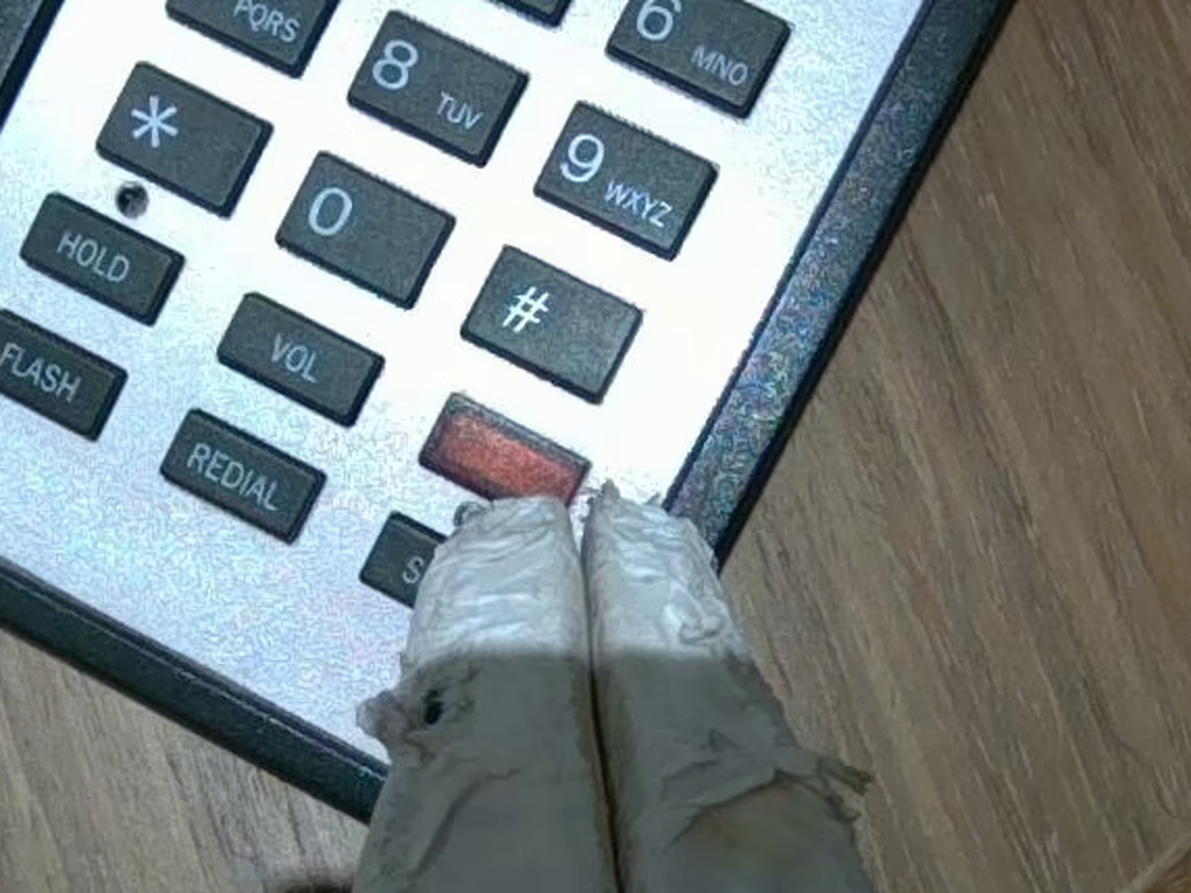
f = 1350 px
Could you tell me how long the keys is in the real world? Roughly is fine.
15 mm
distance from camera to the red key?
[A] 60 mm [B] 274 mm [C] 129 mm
[C]
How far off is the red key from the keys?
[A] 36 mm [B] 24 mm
[B]
